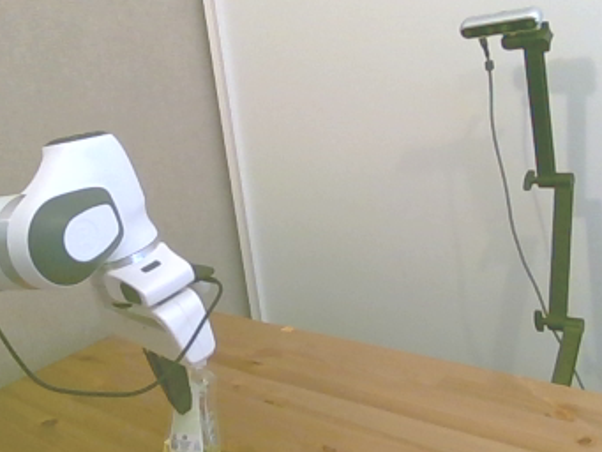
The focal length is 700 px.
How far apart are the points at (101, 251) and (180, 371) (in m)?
0.21
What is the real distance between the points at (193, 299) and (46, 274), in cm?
15.4
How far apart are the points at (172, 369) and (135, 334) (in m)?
0.06
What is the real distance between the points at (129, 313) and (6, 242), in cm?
19.4
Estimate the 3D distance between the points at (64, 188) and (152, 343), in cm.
20.9
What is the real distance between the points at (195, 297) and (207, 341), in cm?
4.8
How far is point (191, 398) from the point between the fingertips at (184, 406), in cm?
1.6
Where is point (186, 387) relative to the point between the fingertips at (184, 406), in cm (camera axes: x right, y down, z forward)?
0.4, -2.7, -1.6
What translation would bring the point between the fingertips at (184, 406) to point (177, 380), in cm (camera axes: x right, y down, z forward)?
-0.4, -3.8, -2.8
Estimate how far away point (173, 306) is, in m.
0.71
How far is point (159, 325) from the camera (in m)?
0.74
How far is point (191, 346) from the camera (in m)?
0.72
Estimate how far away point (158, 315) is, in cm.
71.0
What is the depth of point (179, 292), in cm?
72.1
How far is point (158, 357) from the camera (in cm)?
80.3
